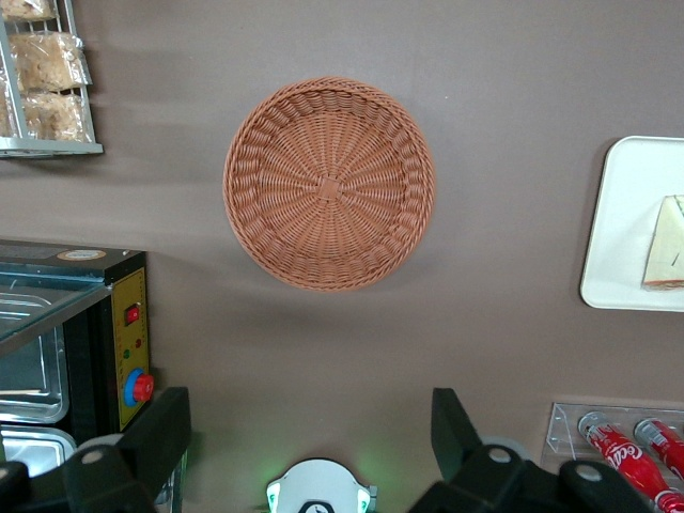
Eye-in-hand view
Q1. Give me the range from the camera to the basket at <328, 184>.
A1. In this image, the depth of the basket at <328, 184> is roughly 61.3 centimetres.

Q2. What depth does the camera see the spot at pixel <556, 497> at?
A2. The camera sees the spot at pixel <556, 497> at a depth of 9.6 centimetres.

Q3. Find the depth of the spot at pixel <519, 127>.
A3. The spot at pixel <519, 127> lies at roughly 60.3 centimetres from the camera.

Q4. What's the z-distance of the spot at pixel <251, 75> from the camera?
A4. The photo places the spot at pixel <251, 75> at a depth of 58.9 centimetres.

